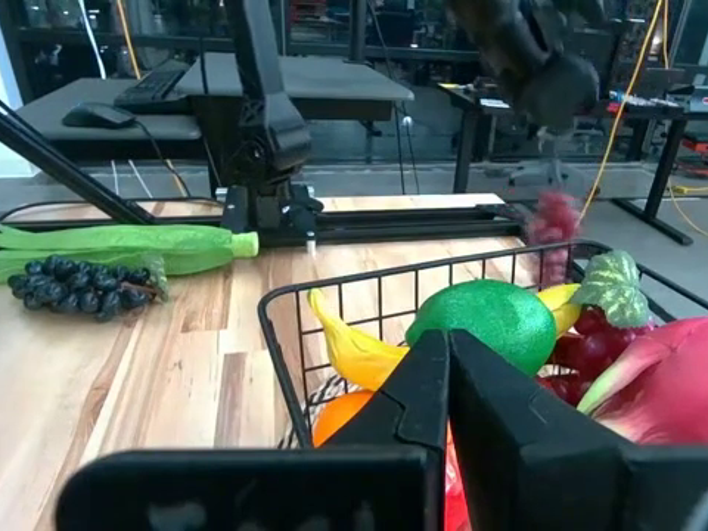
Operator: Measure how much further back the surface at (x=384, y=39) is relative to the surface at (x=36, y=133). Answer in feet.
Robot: About 9.2 feet.
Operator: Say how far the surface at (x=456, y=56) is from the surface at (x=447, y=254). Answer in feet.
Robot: Around 10.5 feet, point to point.
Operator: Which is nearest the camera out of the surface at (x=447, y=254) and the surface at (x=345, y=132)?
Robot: The surface at (x=447, y=254) is nearer the lens.
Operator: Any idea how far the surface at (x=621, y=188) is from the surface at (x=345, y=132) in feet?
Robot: About 6.8 feet apart.
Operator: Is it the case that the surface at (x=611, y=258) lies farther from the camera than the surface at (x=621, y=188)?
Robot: nope
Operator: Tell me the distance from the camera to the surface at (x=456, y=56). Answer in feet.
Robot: I'd estimate 11.2 feet.
